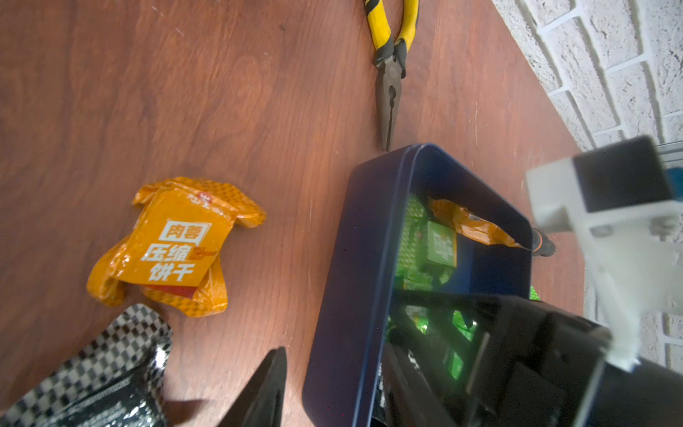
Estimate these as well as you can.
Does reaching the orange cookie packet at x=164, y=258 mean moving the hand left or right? left
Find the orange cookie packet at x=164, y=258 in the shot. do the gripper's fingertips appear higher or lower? In the shot, the gripper's fingertips appear lower than the orange cookie packet at x=164, y=258.
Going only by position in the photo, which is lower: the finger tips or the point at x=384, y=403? In the photo, the point at x=384, y=403 appears lower than the finger tips.
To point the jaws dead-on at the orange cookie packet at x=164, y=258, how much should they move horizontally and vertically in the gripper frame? Shift 74 mm to the left and 28 mm up.
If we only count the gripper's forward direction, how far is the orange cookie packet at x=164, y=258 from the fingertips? 21 mm or so.
